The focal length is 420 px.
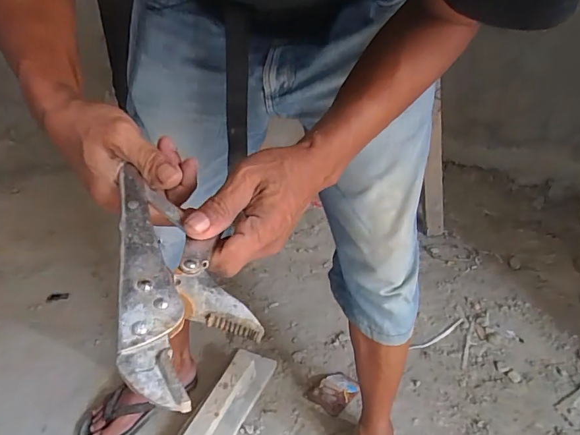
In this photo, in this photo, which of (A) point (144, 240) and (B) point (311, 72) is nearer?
(A) point (144, 240)

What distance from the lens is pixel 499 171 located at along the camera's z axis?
1.515 meters

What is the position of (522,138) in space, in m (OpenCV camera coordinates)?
(0.804, -0.274, 1.414)

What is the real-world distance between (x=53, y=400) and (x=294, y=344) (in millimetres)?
545

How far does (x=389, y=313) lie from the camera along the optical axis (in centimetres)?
58.1

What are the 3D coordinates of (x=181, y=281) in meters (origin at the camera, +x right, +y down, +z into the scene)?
(-0.067, 0.040, 0.263)

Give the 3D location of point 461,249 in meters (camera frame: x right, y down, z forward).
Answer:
(0.583, 0.109, 1.405)

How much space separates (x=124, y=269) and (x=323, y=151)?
17.0cm

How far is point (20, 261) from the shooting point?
138.2cm

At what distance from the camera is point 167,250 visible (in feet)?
2.092

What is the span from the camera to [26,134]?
1.825 meters

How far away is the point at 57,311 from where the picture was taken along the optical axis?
1195 millimetres

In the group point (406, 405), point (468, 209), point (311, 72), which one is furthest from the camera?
point (468, 209)

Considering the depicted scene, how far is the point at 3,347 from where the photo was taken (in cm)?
108.6

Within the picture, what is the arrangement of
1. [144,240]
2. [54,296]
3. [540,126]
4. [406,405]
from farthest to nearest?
[540,126], [54,296], [406,405], [144,240]

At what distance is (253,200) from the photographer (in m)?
0.302

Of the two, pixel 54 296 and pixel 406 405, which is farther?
pixel 54 296

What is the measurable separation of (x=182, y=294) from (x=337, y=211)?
0.320 metres

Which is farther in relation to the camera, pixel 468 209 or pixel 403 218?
pixel 468 209

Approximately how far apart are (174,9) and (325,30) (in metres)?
0.188

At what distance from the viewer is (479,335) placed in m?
1.088

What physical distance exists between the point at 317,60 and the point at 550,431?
2.915ft

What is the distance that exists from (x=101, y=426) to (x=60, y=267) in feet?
2.207
